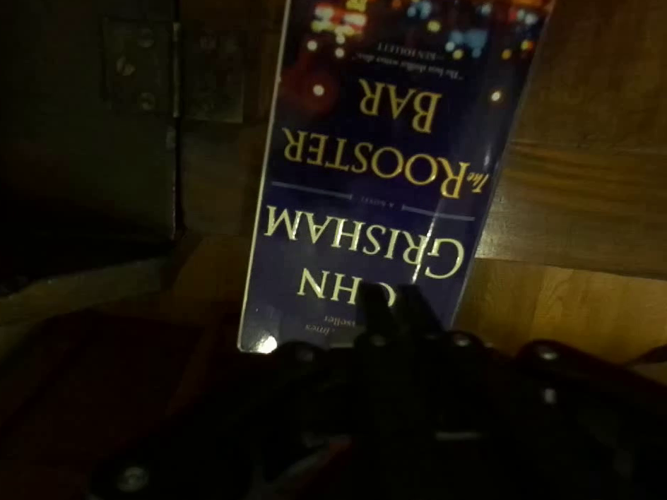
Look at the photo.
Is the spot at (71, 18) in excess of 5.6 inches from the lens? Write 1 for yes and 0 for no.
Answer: 1
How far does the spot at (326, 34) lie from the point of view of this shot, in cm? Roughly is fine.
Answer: 21 centimetres
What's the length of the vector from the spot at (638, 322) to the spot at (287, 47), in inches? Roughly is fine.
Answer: 50 inches
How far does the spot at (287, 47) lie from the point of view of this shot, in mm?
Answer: 213 millimetres
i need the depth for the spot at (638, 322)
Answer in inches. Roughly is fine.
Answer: 49 inches
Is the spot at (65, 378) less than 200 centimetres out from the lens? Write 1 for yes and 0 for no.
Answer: 1
